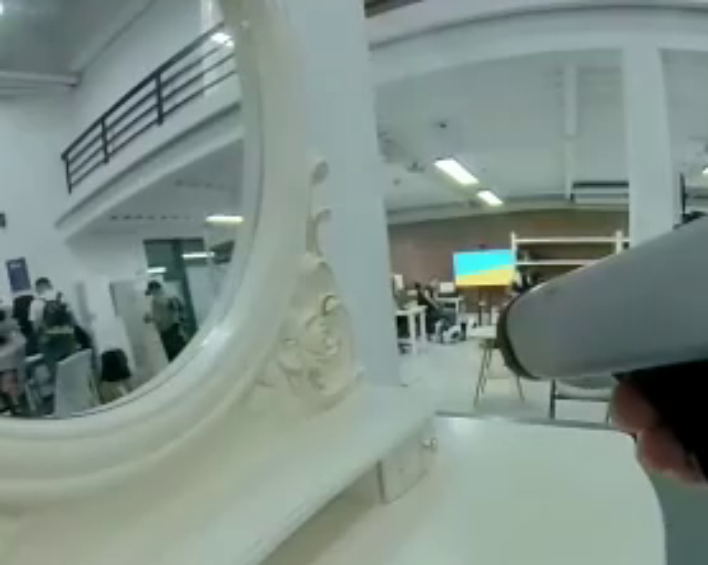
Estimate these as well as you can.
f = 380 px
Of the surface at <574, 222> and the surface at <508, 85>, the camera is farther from the surface at <574, 222>.
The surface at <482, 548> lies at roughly 29.1 centimetres from the camera.
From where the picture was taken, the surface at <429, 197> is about 483.4 centimetres away.
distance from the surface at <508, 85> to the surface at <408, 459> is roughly 321.2 centimetres
